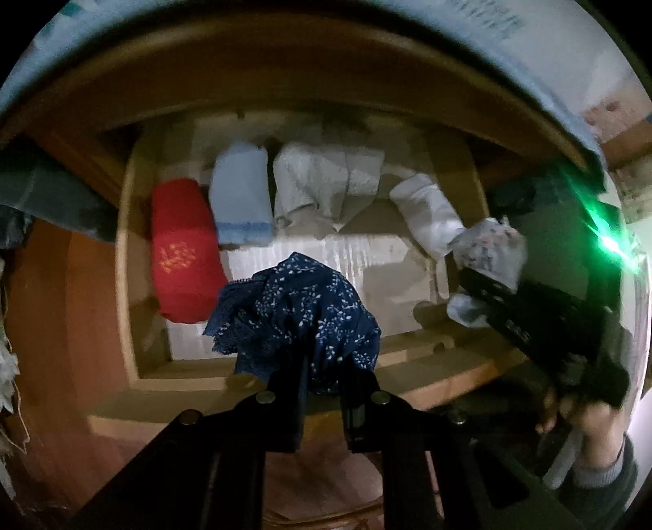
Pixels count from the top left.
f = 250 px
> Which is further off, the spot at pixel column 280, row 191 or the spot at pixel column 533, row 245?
The spot at pixel column 533, row 245.
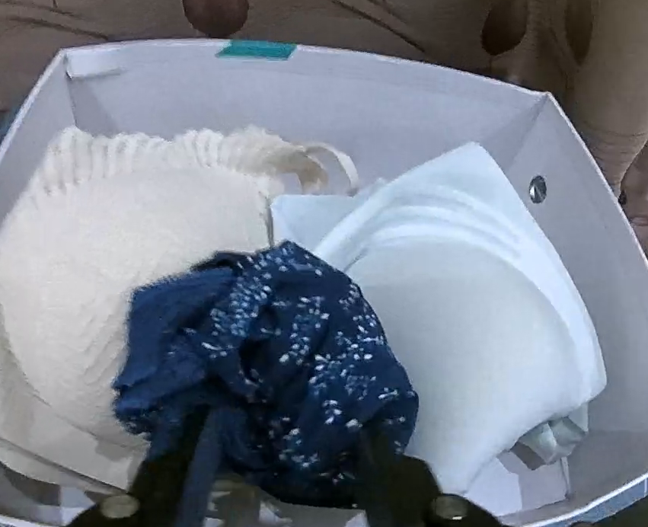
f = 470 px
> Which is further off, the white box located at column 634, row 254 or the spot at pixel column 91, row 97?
The spot at pixel column 91, row 97.
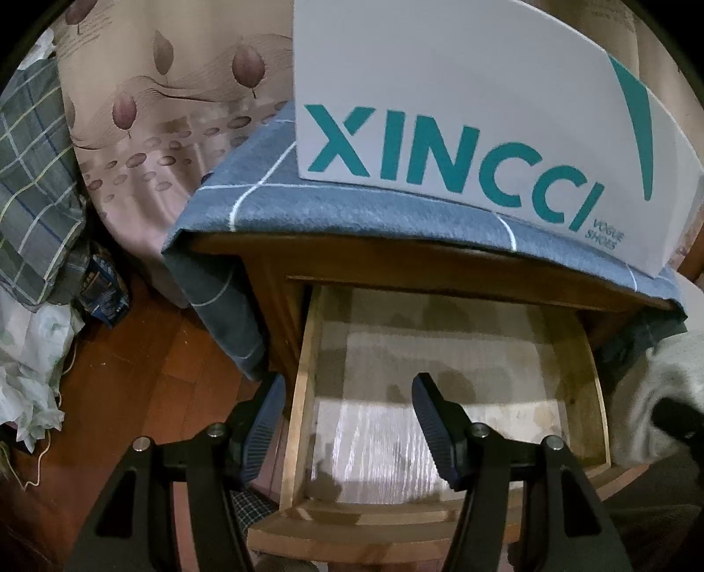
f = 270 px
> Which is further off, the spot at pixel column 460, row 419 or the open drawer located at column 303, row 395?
The open drawer located at column 303, row 395.
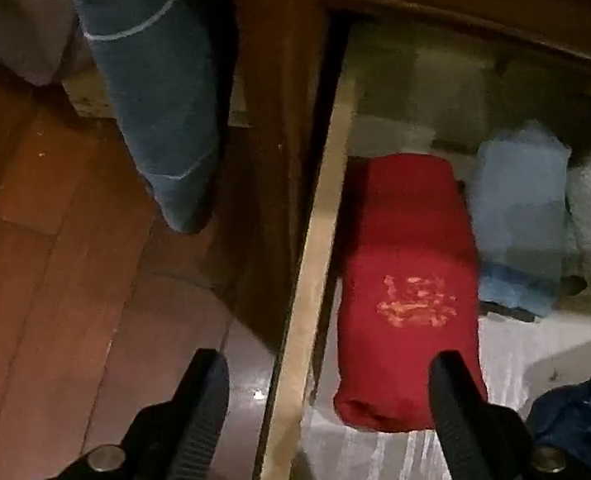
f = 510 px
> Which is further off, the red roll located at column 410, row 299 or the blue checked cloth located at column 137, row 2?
The red roll.
